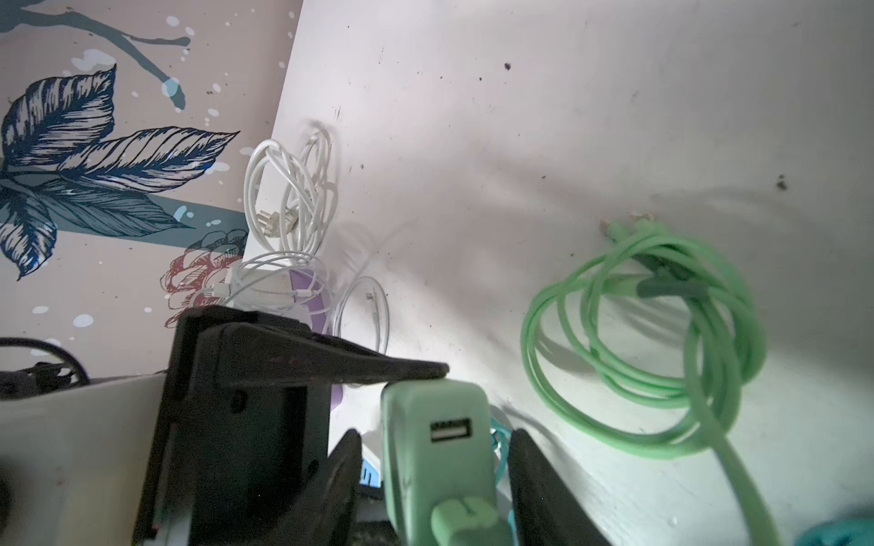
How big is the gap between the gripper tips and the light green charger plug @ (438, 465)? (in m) Distance is 0.012 metres.
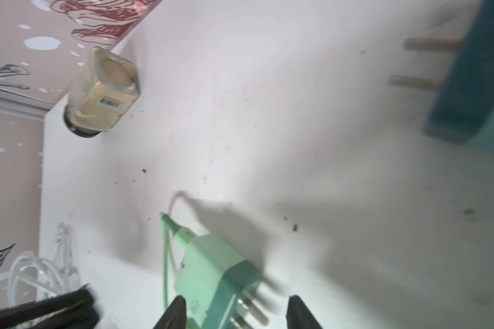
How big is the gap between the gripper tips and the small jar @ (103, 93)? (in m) Distance is 0.221 metres.
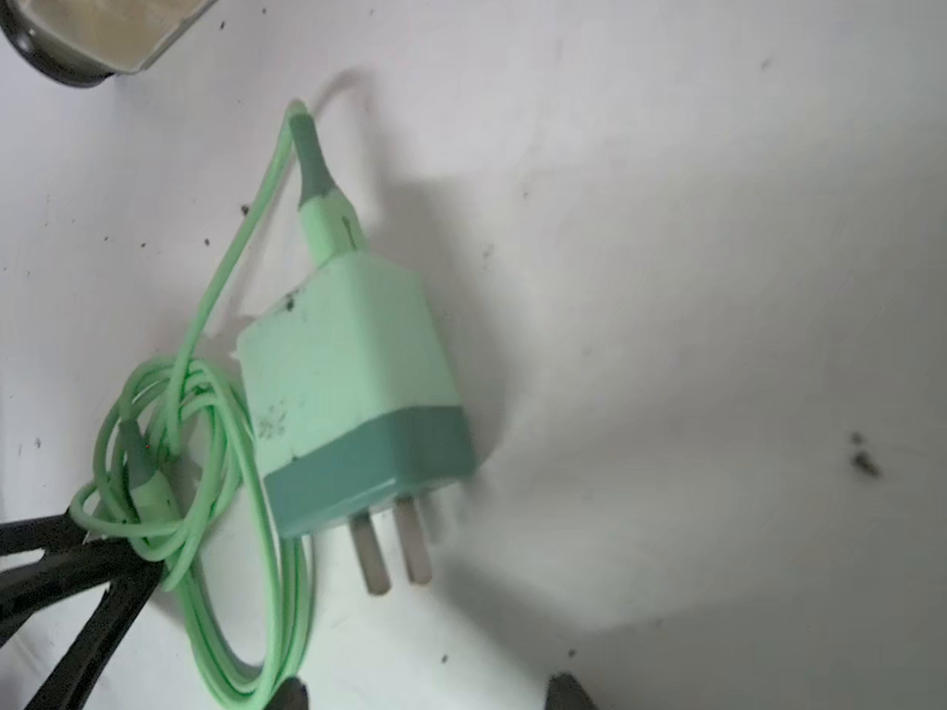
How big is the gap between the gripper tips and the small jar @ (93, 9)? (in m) Distance is 0.224 metres.
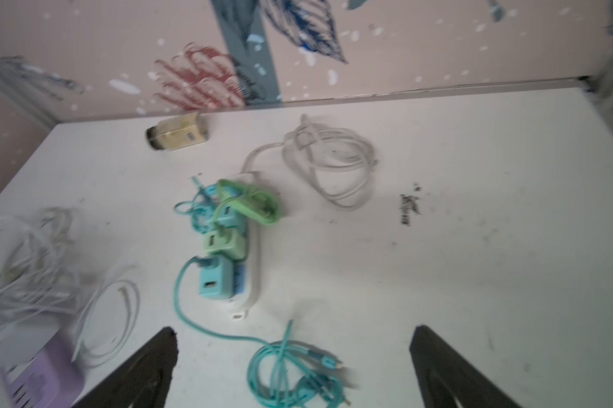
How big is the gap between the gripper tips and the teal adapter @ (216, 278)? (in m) Distance is 0.179 metres.
